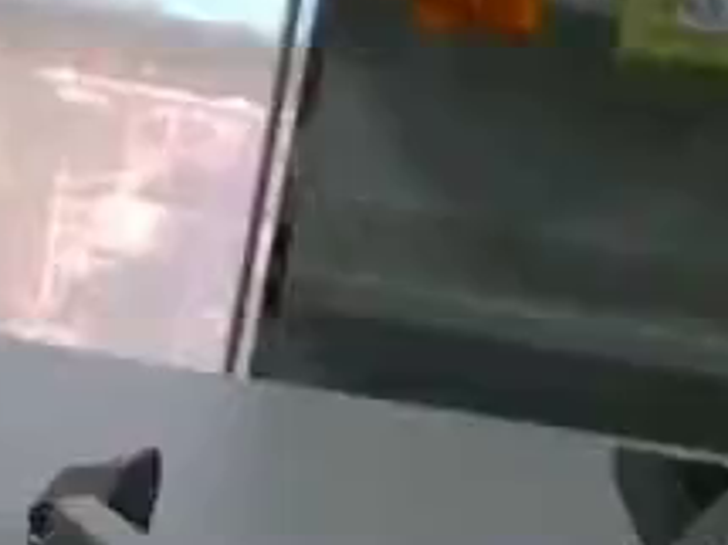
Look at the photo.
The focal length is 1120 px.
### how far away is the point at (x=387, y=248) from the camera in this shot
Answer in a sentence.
That's 4.4 feet.

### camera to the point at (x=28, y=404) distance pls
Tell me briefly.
Roughly 1.8 feet.

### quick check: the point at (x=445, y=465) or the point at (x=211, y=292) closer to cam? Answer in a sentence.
Pretty sure it's the point at (x=445, y=465).

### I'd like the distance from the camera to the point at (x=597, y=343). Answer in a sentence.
The camera is 4.0 feet from the point at (x=597, y=343).

